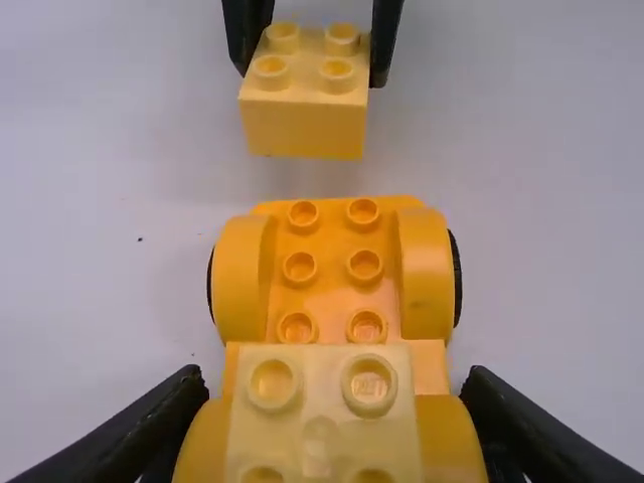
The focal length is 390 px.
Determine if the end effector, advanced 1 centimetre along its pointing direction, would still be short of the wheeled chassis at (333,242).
Yes
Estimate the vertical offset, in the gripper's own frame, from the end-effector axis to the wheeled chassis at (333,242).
28 mm up
